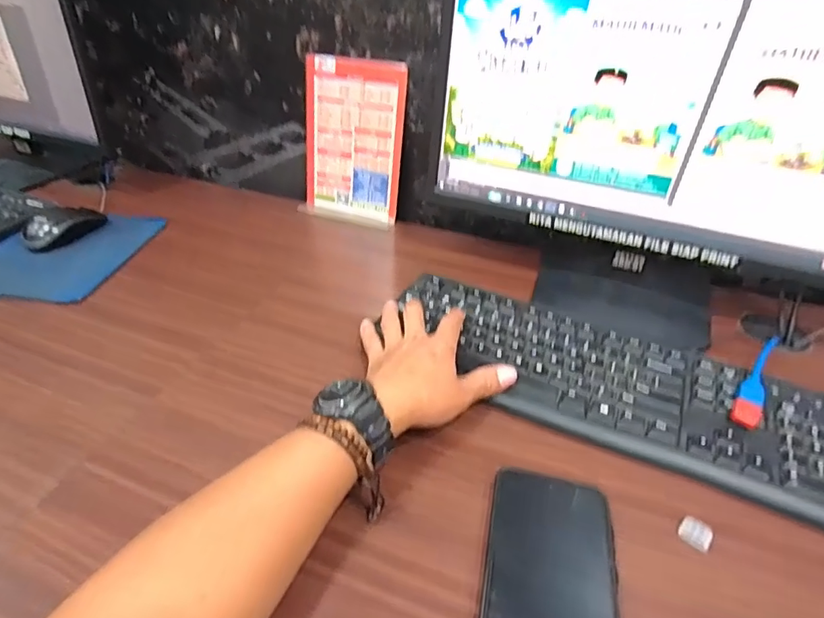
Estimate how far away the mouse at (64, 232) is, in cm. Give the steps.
Edges: (23, 241), (105, 214)
Physical size ≈ 11.2 cm
Apparent size = √((105 - 23)² + (241 - 214)²) = 86 px
Focal length ≈ 490 px
Depth = focal length · physical size / apparent size = 490 · 11.2 / 86 = 63.8 cm
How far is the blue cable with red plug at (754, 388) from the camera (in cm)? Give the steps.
Edges: (771, 336), (748, 428)
Physical size ≈ 8.4 cm
Apparent size = √((771 - 748)² + (428 - 336)²) = 95 px
Depth = focal length · physical size / apparent size = 490 · 8.4 / 95 = 43.3 cm
